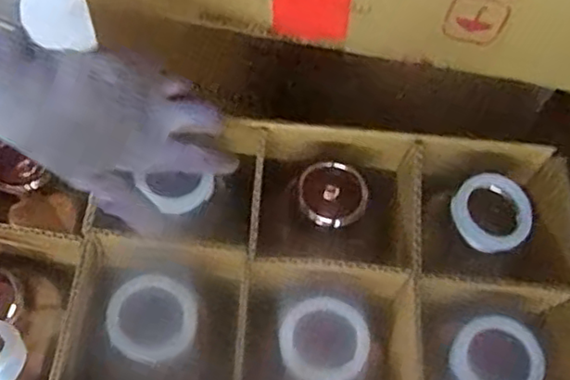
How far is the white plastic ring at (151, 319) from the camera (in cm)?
42.0
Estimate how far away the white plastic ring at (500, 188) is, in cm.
45.9
